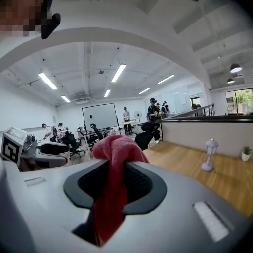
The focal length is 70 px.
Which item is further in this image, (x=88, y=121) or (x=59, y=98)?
(x=59, y=98)

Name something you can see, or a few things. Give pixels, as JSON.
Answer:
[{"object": "cloth", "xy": [115, 163]}]

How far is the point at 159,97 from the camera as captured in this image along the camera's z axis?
5.338 meters

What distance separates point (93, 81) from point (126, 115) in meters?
2.818

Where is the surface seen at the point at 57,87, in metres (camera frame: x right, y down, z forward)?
(-3.516, -2.056, 2.639)

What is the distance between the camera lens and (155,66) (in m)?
3.310

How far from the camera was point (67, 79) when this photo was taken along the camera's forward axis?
2.492 meters

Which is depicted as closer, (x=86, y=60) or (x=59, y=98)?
(x=86, y=60)

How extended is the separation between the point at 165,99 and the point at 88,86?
531.2 cm

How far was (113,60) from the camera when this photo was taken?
8.043 feet

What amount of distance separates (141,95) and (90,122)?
17.158 ft

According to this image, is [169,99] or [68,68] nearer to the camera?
[68,68]

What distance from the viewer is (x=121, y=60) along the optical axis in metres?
2.566

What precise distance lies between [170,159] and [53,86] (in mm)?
3778

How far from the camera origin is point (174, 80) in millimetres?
4114

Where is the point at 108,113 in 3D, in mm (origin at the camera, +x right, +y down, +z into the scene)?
(-640, -483, 2650)

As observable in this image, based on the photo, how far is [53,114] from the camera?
375.7 cm

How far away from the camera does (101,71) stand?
2119 mm
